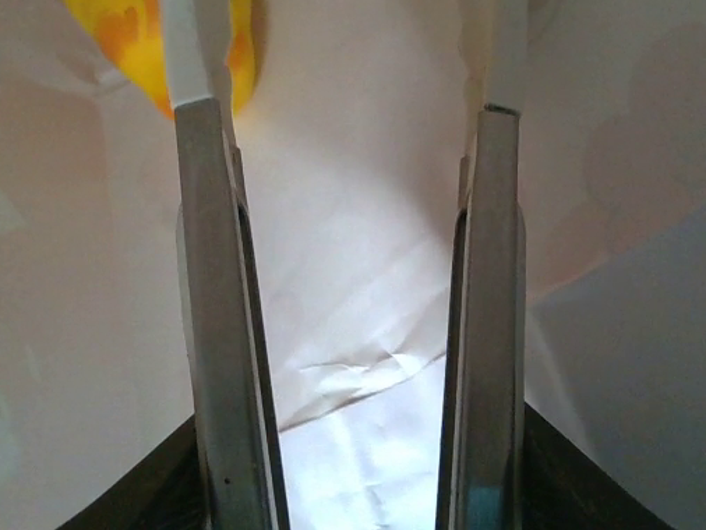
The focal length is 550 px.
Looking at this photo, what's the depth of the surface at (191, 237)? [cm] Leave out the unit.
8.0
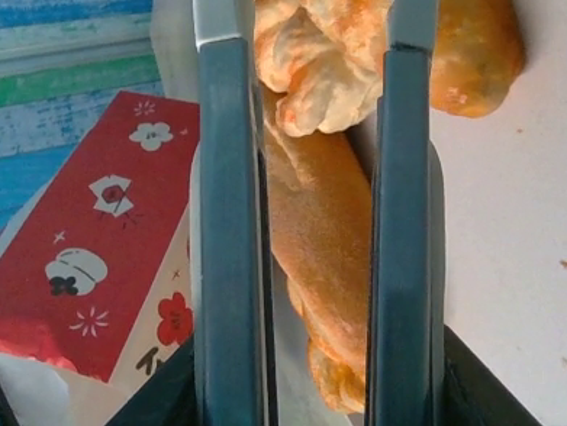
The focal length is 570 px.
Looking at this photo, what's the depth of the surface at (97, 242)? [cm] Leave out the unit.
41.3
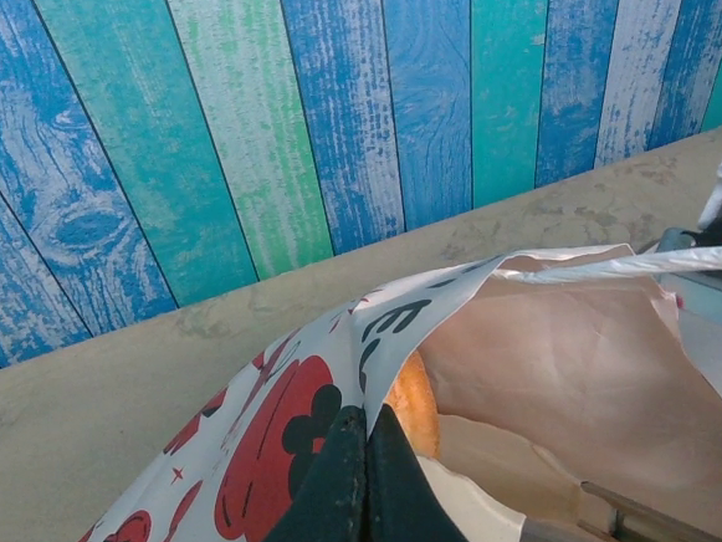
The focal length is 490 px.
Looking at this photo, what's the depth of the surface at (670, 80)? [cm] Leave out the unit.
62.5
